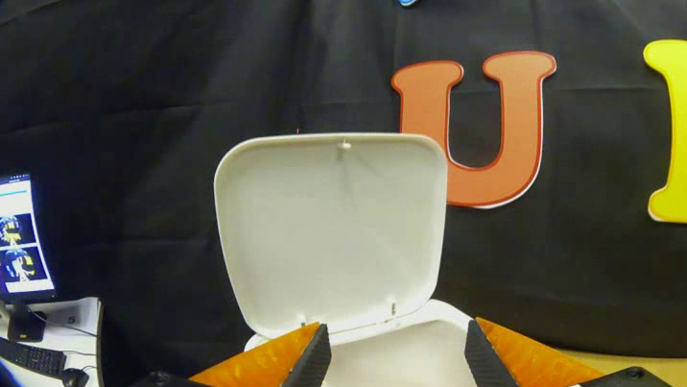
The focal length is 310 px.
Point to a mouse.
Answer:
(73, 380)

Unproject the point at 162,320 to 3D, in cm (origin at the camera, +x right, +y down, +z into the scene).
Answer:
(-52.4, 38.2, 67.7)

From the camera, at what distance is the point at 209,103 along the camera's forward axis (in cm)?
67.6

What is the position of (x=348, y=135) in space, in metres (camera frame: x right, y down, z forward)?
(0.003, -0.049, 0.228)

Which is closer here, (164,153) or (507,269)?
(507,269)

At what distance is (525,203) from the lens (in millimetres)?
418

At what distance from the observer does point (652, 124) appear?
0.24m

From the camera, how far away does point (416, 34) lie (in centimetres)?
53.6

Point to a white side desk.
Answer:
(53, 344)

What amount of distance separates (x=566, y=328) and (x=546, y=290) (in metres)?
0.11

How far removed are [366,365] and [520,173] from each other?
1.249ft

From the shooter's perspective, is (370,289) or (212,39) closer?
(370,289)

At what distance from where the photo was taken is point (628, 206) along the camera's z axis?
11.38 inches

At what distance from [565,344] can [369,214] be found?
50.3cm

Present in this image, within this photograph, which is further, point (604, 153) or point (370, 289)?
point (604, 153)

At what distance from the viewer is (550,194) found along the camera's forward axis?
15.16 inches

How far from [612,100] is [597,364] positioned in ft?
1.77

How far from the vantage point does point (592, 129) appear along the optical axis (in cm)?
32.1

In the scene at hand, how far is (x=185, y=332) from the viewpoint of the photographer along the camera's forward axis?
2.300 feet
